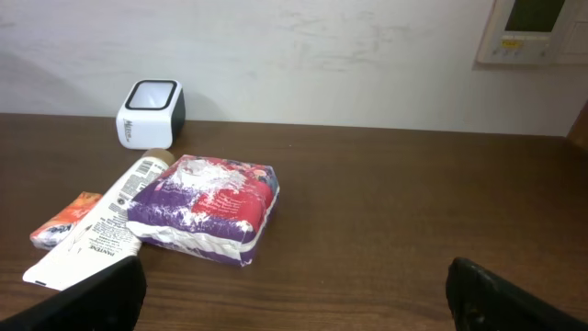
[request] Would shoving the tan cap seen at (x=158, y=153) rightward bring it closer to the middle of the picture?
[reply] yes
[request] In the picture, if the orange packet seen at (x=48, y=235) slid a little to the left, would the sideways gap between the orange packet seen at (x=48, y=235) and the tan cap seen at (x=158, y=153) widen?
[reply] yes
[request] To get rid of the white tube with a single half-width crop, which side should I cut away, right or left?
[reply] left
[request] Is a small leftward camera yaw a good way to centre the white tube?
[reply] yes
